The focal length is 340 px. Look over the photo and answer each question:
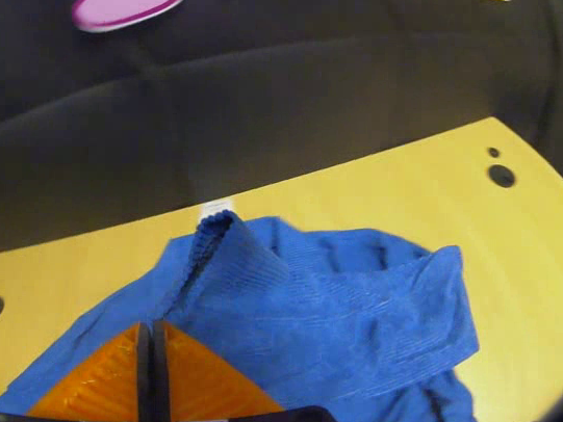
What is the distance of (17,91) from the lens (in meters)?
0.263

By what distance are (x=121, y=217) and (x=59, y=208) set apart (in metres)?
0.103

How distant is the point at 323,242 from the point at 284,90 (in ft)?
0.712

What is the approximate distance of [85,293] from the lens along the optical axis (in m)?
0.411

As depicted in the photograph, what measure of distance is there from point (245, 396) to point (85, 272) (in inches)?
17.90

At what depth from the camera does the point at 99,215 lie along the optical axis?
0.474 meters

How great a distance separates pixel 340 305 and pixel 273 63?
0.308 metres

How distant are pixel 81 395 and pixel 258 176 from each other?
462 millimetres

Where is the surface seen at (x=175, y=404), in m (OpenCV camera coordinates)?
(-0.023, 0.063, 0.078)

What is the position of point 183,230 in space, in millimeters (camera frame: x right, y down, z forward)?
(-147, 34, 490)

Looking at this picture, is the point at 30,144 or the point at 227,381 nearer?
the point at 227,381

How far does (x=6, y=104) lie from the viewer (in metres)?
0.267

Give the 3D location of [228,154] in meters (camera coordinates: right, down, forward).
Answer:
(-0.072, -0.089, 0.458)

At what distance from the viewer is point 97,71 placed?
0.950 feet

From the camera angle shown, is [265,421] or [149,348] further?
[149,348]

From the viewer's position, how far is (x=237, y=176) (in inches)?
19.71

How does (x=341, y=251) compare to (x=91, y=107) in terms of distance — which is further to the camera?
(x=341, y=251)

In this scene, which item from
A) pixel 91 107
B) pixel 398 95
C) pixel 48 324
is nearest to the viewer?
pixel 91 107

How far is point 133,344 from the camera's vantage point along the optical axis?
0.350 feet

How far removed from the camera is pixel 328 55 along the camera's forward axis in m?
0.372

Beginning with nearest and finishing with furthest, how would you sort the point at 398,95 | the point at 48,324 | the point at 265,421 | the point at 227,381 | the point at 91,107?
the point at 265,421 < the point at 227,381 < the point at 91,107 < the point at 48,324 < the point at 398,95

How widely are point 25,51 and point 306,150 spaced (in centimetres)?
40.3

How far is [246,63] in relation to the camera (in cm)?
35.0
